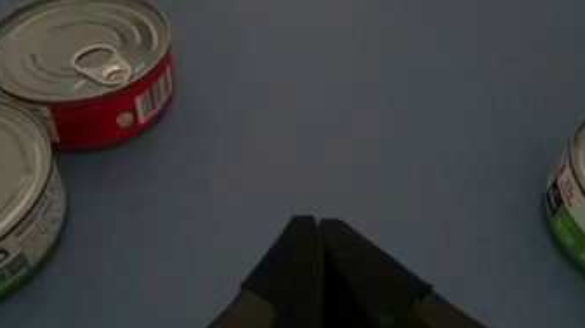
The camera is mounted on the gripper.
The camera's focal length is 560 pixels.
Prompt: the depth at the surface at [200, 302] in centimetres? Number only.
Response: 20.6

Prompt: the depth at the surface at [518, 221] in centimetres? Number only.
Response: 24.1

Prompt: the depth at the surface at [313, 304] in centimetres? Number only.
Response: 7.1

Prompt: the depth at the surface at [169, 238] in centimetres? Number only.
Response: 22.4

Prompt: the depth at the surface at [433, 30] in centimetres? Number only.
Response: 33.0

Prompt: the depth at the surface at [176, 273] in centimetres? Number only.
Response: 21.4

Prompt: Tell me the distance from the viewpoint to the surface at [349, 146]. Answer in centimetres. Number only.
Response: 26.4

